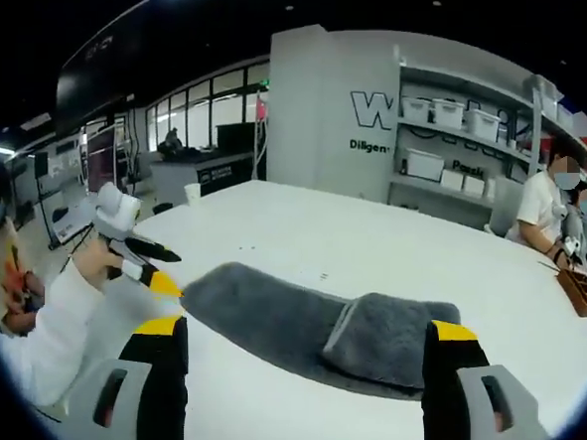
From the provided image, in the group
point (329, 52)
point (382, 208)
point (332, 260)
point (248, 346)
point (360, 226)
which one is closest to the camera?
point (248, 346)

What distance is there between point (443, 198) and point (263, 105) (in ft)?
8.30

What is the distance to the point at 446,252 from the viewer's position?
1.716 ft

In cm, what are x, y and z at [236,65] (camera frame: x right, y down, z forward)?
(-109.2, -295.1, 309.5)

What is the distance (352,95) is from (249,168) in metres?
1.68

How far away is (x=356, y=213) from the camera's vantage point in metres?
0.79

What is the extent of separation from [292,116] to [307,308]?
265.8cm

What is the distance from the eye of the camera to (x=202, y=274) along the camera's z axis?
0.43 meters

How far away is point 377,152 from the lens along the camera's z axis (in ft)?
7.53

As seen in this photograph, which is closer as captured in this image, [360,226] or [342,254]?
[342,254]

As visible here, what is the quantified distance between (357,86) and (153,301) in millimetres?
2731

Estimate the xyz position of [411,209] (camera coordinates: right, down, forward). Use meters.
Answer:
(1.395, -0.139, 2.213)

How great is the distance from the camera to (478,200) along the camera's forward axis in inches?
55.43

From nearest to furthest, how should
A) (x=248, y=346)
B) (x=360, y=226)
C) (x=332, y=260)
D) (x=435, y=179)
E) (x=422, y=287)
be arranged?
(x=248, y=346) → (x=422, y=287) → (x=332, y=260) → (x=360, y=226) → (x=435, y=179)

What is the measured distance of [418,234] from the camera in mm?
631

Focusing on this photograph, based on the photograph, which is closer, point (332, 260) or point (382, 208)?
point (332, 260)

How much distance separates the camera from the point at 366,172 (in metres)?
2.45

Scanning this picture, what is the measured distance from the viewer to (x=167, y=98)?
4.48 metres

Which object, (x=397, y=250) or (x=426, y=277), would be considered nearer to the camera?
(x=426, y=277)

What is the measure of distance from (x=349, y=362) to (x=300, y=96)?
280.2 centimetres

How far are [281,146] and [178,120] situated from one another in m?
3.69

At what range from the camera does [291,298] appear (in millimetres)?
364

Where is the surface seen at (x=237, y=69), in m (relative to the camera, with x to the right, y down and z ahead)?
(-1.092, -2.927, 3.199)
